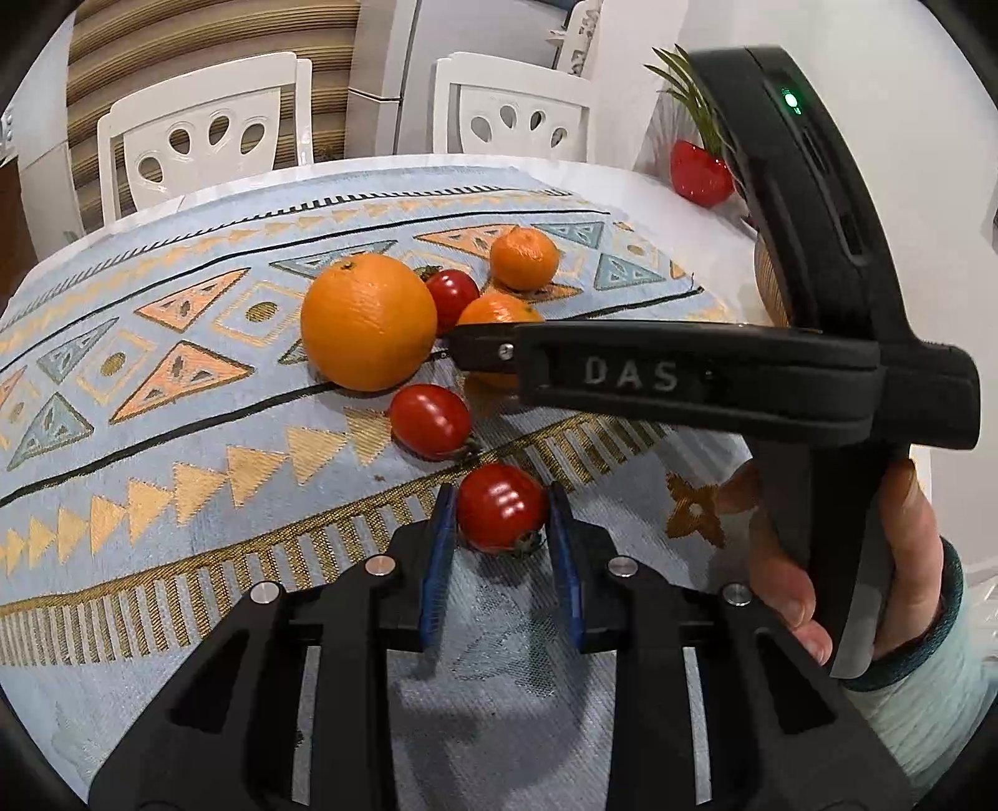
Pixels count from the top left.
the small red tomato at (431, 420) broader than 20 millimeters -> Yes
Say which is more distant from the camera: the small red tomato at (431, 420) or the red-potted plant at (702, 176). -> The red-potted plant
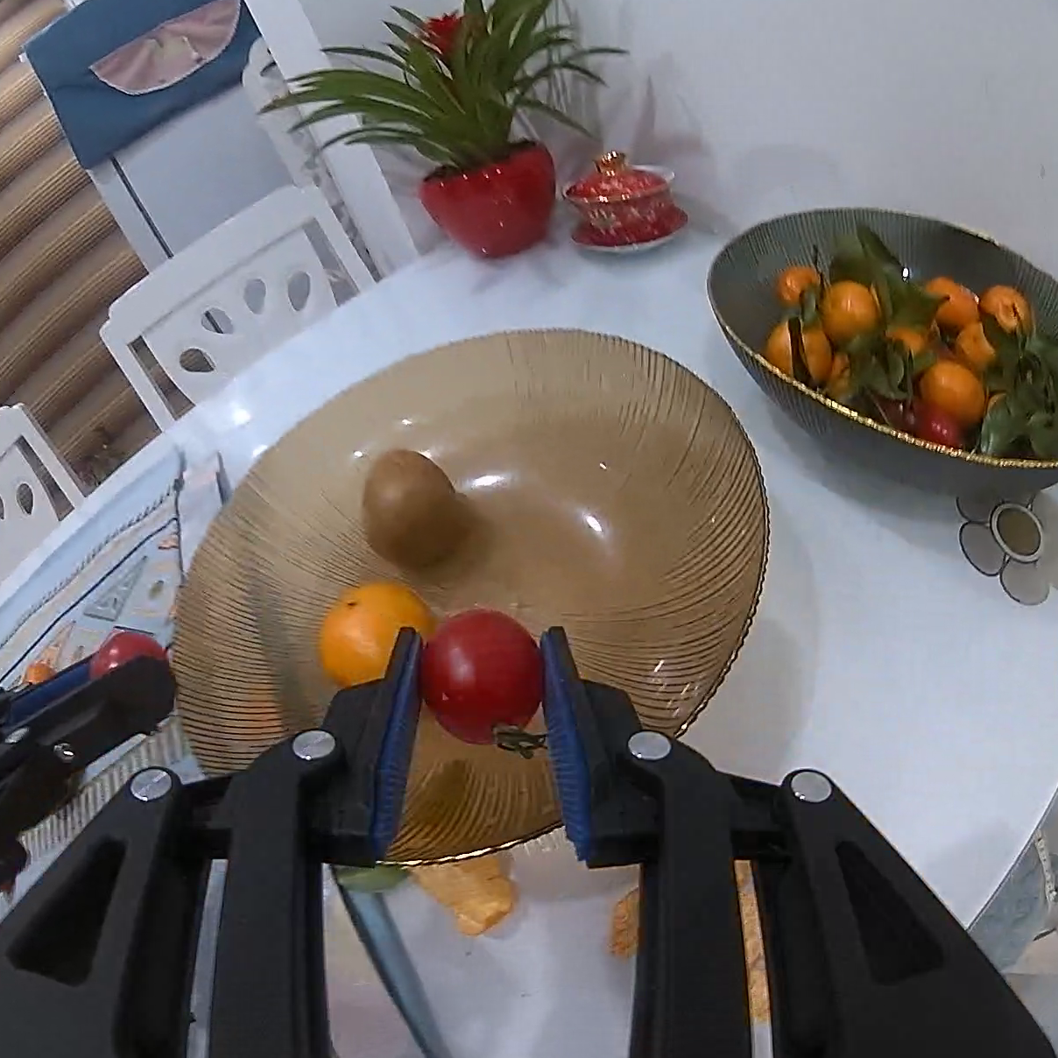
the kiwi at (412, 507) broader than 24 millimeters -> Yes
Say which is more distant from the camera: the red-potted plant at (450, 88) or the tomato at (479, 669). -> The red-potted plant
